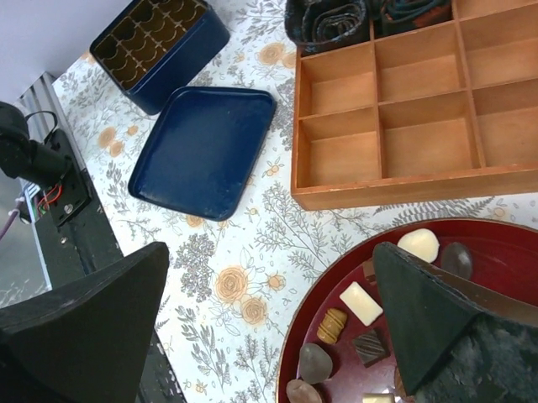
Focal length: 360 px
Nudging the blue lid sideways with fingers on its right side in the camera's view: away from the gripper or toward the gripper?
Answer:
away from the gripper
Sliding the wooden box at (448, 111) straight sideways out of the frame, which way is the shorter trip, right or left?
Answer:
right
